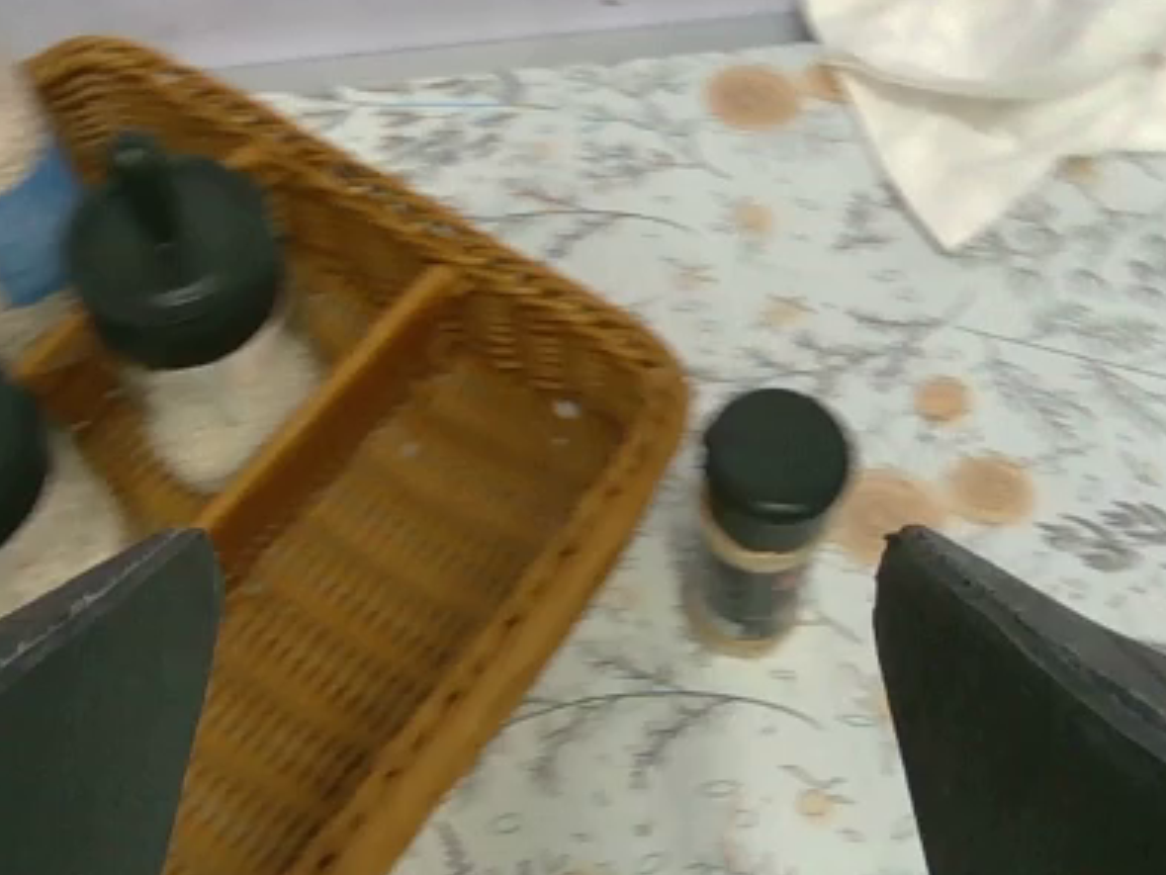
(1) Let me know the depth of the black-lidded jar at pixel column 772, row 446. (Unit: cm) Format: JSON
Solution: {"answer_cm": 34.2}
(2) Across, is the black-lidded jar at pixel column 772, row 446 bigger than 2 cm? Format: JSON
Solution: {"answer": true}
(3) Q: distance between the black-lidded jar at pixel column 772, row 446 and the wicker tray at pixel column 425, row 520? (Unit: cm) Format: JSON
Solution: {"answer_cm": 14.4}
